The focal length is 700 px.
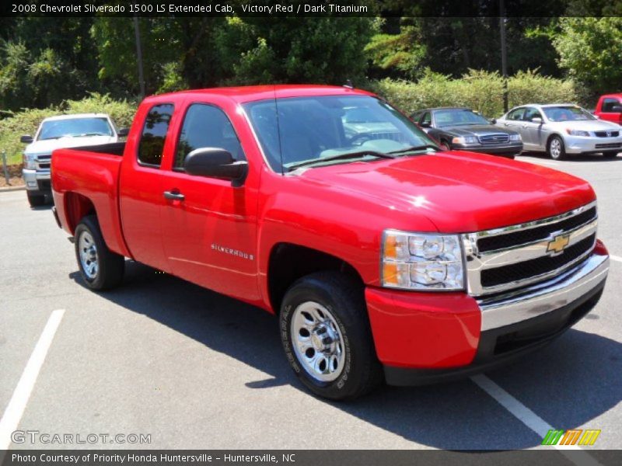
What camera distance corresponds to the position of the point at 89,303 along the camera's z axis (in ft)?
21.9

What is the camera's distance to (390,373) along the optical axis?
3838 mm

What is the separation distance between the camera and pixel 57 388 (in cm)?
469

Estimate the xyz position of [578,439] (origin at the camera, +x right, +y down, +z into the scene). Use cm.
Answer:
(140, 108, 364)

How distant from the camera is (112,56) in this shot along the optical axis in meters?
34.9

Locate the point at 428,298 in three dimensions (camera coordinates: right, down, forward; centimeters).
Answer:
(61, 34, 364)

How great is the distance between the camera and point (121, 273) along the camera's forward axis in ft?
22.8

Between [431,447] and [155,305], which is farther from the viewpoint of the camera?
[155,305]

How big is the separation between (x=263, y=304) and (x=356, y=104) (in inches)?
71.9

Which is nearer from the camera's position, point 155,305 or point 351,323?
point 351,323

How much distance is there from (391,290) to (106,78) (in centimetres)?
4078

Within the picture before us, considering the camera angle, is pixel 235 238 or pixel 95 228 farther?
pixel 95 228

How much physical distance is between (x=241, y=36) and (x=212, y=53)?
7.15 m

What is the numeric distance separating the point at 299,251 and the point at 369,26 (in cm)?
2857

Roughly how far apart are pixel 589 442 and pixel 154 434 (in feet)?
7.75

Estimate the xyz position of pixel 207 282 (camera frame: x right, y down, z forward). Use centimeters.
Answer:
(-77, 37, 519)

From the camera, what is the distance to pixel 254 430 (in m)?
3.94

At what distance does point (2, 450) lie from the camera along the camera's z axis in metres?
3.91

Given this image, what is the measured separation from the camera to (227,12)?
107 ft

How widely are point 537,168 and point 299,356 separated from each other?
6.75 feet

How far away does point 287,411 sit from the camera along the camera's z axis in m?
4.16

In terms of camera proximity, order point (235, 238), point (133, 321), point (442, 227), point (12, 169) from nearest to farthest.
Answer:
point (442, 227), point (235, 238), point (133, 321), point (12, 169)

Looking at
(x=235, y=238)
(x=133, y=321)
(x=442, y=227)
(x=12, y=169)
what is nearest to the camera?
(x=442, y=227)
